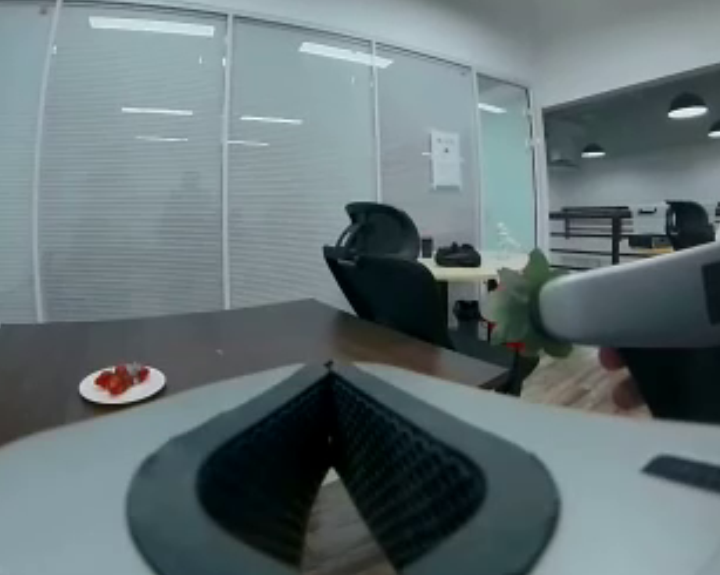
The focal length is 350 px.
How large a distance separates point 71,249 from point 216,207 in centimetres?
86.8

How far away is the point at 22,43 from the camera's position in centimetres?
115.7

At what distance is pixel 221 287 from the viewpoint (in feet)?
6.696

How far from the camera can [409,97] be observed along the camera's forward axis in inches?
95.00

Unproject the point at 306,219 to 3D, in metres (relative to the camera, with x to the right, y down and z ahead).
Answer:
(-0.341, -0.424, 2.204)

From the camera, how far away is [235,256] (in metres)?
2.044

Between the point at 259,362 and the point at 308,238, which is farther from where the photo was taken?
the point at 308,238

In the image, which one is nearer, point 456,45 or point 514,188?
point 456,45

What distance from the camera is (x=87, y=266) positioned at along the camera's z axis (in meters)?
1.660

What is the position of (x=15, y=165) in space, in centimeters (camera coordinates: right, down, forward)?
(-188.1, -53.1, 133.9)

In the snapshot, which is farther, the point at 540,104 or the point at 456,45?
the point at 540,104

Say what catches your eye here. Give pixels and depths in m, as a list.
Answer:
- plate [123,383]: 0.564 m

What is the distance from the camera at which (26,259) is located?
148.8 cm

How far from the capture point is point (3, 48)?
110.9 centimetres

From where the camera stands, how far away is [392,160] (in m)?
2.433

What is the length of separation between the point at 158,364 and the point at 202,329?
240 mm

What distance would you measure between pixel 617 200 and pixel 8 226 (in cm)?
762.9

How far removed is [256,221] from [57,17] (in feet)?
5.857
